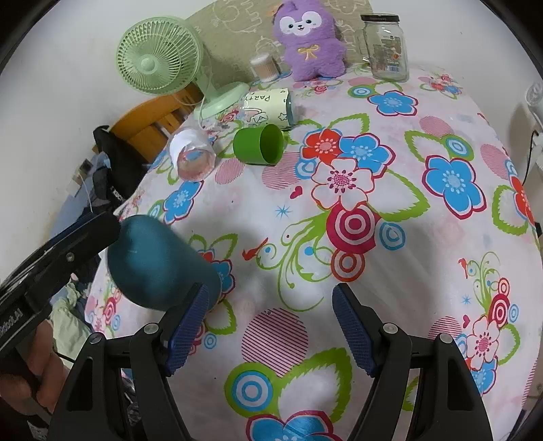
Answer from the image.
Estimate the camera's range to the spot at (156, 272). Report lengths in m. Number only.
0.132
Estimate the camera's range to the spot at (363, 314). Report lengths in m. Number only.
0.082
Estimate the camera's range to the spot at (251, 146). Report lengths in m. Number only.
0.232
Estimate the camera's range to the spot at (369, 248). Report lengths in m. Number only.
0.163
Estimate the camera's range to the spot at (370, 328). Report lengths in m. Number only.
0.073
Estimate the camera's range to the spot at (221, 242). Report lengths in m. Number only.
0.231
